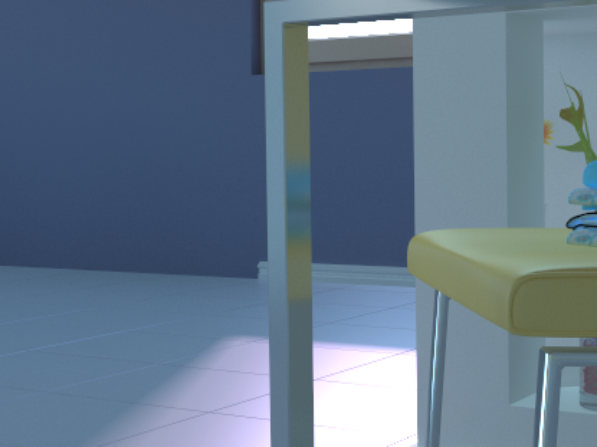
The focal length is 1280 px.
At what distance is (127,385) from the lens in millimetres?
2479

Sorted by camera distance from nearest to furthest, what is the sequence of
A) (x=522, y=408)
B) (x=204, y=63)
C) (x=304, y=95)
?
(x=304, y=95) → (x=522, y=408) → (x=204, y=63)

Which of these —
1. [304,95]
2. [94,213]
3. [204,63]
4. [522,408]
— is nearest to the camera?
[304,95]

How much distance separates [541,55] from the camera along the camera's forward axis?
5.55 ft

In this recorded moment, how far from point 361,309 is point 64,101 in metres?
1.85

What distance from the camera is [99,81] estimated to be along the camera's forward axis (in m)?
4.80

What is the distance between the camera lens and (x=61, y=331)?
324cm

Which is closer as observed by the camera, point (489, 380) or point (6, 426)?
point (489, 380)

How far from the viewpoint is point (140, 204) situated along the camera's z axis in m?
4.73

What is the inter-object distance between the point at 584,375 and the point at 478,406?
0.47 ft

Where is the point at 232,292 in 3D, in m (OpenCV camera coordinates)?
(-0.21, 0.22, 4.06)

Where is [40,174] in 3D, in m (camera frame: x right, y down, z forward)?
(-1.01, -0.19, 4.99)

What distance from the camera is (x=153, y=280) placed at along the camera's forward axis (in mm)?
4455

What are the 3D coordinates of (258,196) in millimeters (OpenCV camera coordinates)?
(-141, -96, 4450)

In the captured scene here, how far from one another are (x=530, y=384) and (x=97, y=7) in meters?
3.45

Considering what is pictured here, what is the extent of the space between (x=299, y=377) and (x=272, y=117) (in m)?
0.17

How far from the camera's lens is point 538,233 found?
1090 mm

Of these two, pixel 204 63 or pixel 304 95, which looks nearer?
pixel 304 95

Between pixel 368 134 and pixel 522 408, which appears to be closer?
pixel 522 408

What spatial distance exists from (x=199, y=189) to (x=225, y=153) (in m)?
0.17

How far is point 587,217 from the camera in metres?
1.00

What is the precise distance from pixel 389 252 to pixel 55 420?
2.15m

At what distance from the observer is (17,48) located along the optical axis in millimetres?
5020
